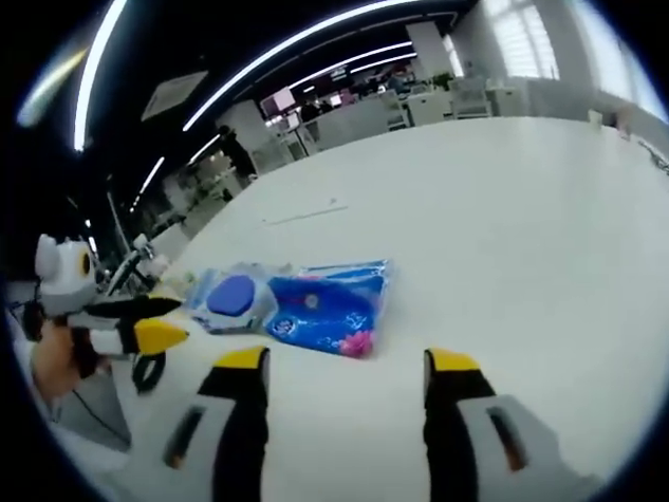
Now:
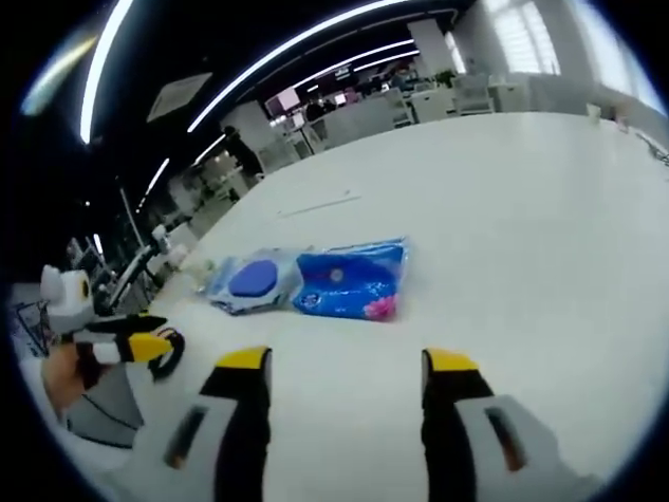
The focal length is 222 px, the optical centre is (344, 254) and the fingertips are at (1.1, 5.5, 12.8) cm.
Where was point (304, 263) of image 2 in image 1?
[277, 287]
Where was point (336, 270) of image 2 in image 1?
[311, 295]
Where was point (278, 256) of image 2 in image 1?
[255, 272]
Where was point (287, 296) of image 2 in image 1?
[261, 321]
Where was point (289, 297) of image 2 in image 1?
[262, 322]
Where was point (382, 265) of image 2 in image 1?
[359, 295]
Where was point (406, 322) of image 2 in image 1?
[384, 358]
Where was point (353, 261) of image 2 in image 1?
[329, 288]
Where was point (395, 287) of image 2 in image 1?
[373, 322]
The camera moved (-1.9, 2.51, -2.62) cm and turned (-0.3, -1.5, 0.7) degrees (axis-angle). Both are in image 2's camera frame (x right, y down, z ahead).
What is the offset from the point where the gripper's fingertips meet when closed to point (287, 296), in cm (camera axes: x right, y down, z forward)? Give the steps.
Match in image 1: (261, 321)
Lens distortion: too large to triangulate
Estimated depth ~ 27.8 cm
Right of the camera ~ -7.4 cm
Down from the camera ~ 5.5 cm
Offset = (right, down, depth) - fingertips = (-7.4, 5.5, 27.8) - (1.1, 5.5, 12.8) = (-8.5, 0.0, 15.0) cm
Between the fingers? no
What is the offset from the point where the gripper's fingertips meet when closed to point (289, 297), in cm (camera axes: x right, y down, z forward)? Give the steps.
Match in image 1: (262, 322)
Lens distortion: too large to triangulate
Estimated depth ~ 27.7 cm
Right of the camera ~ -7.2 cm
Down from the camera ~ 5.6 cm
Offset = (right, down, depth) - fingertips = (-7.2, 5.6, 27.7) - (1.1, 5.5, 12.8) = (-8.3, 0.1, 14.9) cm
Between the fingers? no
